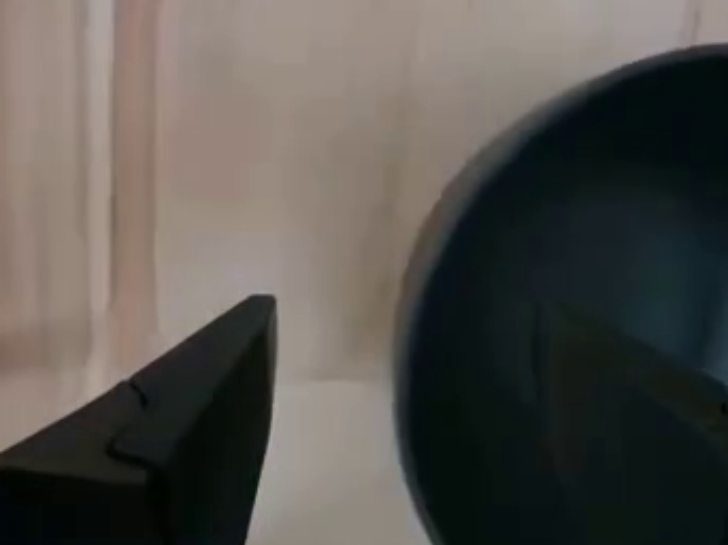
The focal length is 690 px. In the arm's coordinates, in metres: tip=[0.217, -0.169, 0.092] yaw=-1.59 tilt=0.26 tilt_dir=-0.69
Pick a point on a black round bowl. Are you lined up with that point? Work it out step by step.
Black round bowl: at (720, 205)
Where the gripper would land: (329, 224)
Error right in the picture: about 0.108 m
Error up in the picture: about 0.008 m
Picture right, in the arm's axes = (cos(yaw), sin(yaw)) = (cos(-1.59), sin(-1.59)) = (-0.019, -1.000)
Picture up, in the arm's axes = (-sin(yaw), cos(yaw)) = (1.000, -0.019)
Move = error right * picture right + error up * picture up = 0.108 * (-0.019, -1.000) + 0.008 * (1.000, -0.019) = (0.006, -0.108) m
Target = tip + move = (0.217, -0.169) + (0.006, -0.108) = (0.223, -0.277) m
Length of the move = sqrt(0.006^2 + (-0.108)^2) = 0.108 m
Lined up (within 0.02 m)? 0.108 >= 0.02, so no
